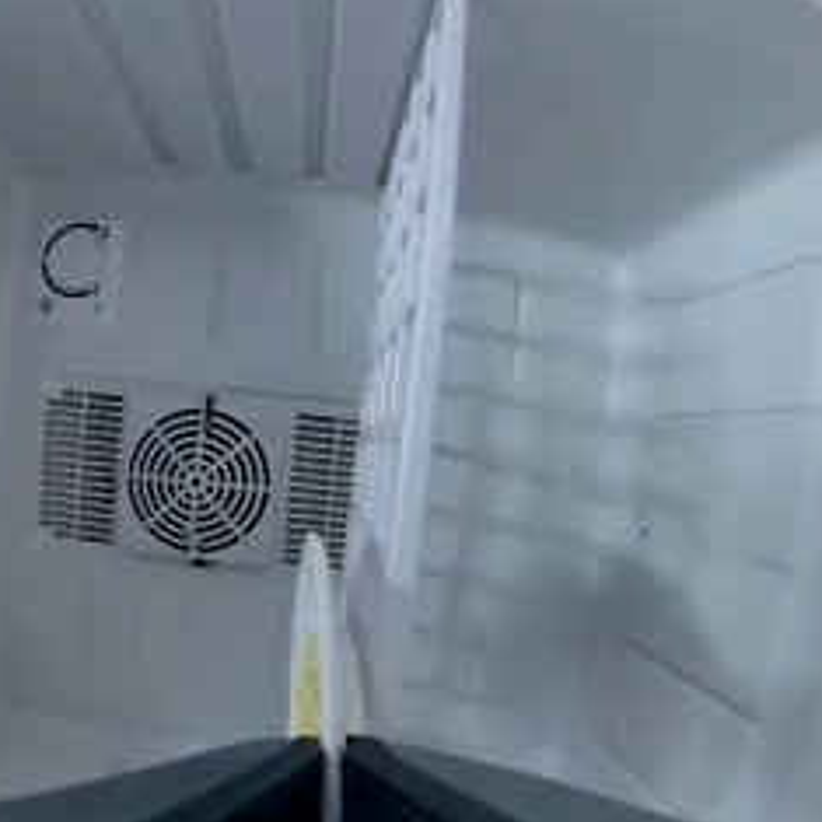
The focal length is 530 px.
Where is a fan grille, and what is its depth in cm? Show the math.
Position in the image: (194, 477)
Endpoints: (147, 429), (251, 533)
Size in pixels = √((251 - 147)² + (533 - 429)²) = 147 px
Physical size ≈ 8.2 cm
Depth = focal length · physical size / size in pixels = 530 · 8.2 / 147 = 29.6 cm
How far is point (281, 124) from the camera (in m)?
0.214
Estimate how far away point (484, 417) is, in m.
0.303
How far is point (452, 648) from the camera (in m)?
0.314
